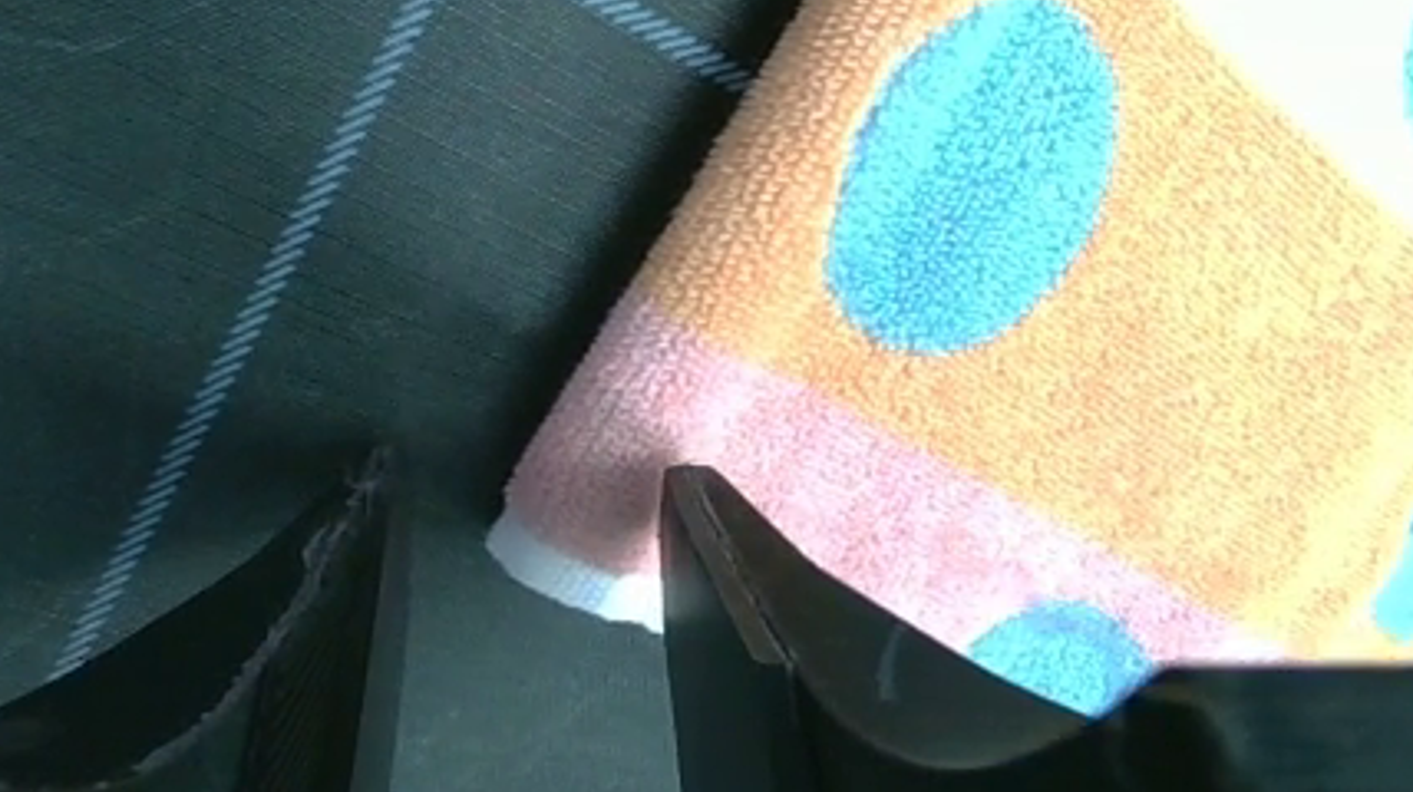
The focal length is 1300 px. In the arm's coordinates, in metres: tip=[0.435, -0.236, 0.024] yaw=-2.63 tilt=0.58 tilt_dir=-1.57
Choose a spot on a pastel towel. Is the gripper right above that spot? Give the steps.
Pastel towel: at (1134, 275)
Going straight down, the gripper lands at: (520, 464)
Gap right in the picture ≈ 0.084 m
Gap up in the picture ≈ 0.016 m
Picture right, in the arm's axes = (cos(yaw), sin(yaw)) = (cos(-2.63), sin(-2.63)) = (-0.872, -0.490)
Picture up, in the arm's axes = (-sin(yaw), cos(yaw)) = (0.490, -0.872)
Move = gap right × picture right + gap up × picture up = 0.084 × (-0.872, -0.490) + 0.016 × (0.490, -0.872) = (-0.065, -0.055) m
New position = tip + move = (0.435, -0.236) + (-0.065, -0.055) = (0.370, -0.291) m
Length of the move = √((-0.065)² + (-0.055)²) = 0.085 m
Lined up (within 0.02 m)? 0.085 ≥ 0.02, so no
